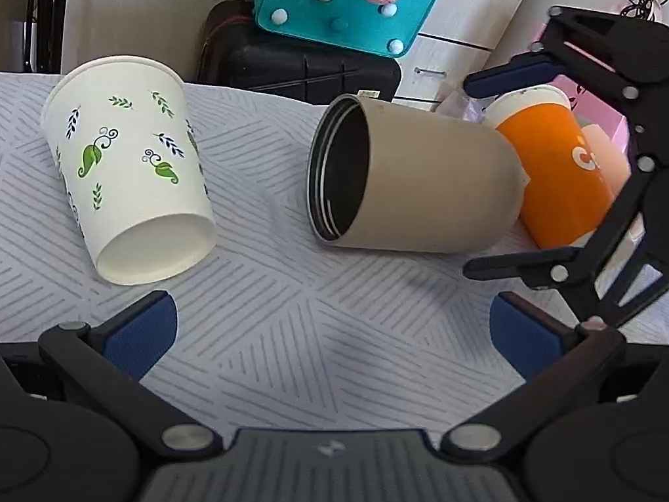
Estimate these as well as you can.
Q1. Which side should I shove the leaf-print paper cup at (x=129, y=164) from, right or left, so it slides out of the frame across the more distant side edge?
1: right
2: left
A1. 2: left

Q2. If a crop mistakenly cut the orange cup at (x=559, y=164) out of the photo, which half was removed, right or left?
1: right
2: left
A2. 1: right

Q3. Would a depth camera at this viewpoint give the leaf-print paper cup at (x=129, y=164) a lesser depth reading than the orange cup at (x=559, y=164)?
1: yes
2: no
A3. 1: yes

Q4. Would it be wrong to deny that the orange cup at (x=559, y=164) is to the left of the tan cup at (x=414, y=177), from the camera's perspective?
1: yes
2: no
A4. 2: no

Q5. Facing the camera, which way do I nudge the tan cup at (x=414, y=177) so it gets nearer the leaf-print paper cup at (x=129, y=164), my right or left?
1: right
2: left
A5. 1: right

